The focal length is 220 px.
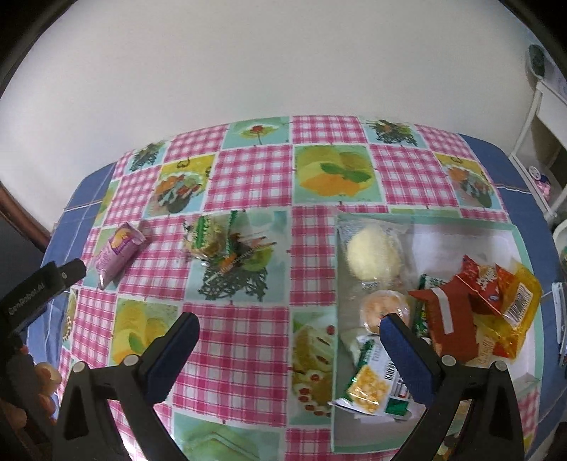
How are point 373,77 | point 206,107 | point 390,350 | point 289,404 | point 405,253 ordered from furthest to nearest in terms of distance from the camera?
point 206,107, point 373,77, point 405,253, point 289,404, point 390,350

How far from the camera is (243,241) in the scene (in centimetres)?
25.4

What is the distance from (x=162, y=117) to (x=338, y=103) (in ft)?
1.157

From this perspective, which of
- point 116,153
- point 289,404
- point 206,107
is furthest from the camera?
point 116,153

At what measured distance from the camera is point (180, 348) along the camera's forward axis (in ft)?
0.268

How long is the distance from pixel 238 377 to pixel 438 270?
0.240m

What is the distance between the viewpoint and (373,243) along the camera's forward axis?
18.8cm

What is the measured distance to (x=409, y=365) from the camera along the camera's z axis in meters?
0.071

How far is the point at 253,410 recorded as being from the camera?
164 mm

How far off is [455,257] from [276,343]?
0.227 meters

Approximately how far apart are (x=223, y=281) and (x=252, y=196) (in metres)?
0.118

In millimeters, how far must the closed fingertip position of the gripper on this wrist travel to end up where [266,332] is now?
87

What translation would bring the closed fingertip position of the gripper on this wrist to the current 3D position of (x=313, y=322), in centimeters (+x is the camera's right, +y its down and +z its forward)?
(2.4, 3.3, 7.2)

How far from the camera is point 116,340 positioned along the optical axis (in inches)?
8.09

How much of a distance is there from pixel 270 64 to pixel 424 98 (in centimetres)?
29.4

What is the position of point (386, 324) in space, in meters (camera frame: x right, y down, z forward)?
(0.049, 0.037, 0.097)

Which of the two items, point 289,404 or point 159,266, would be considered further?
point 159,266

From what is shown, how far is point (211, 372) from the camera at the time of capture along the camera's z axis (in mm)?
185

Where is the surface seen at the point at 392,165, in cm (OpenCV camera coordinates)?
(15.4, -12.4, 27.8)

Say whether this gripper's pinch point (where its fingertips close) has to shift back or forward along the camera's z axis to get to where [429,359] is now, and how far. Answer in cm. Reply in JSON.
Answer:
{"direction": "back", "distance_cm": 6.6}

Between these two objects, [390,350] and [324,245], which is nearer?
[390,350]

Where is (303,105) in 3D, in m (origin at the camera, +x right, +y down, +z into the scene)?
(0.030, -0.262, 0.334)

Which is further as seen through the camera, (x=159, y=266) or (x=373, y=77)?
(x=373, y=77)

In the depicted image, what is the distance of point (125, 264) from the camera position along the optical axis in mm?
253

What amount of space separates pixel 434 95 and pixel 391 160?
0.214m

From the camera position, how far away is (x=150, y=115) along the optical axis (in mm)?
329

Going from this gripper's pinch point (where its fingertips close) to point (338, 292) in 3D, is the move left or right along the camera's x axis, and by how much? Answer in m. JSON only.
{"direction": "right", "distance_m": 0.043}
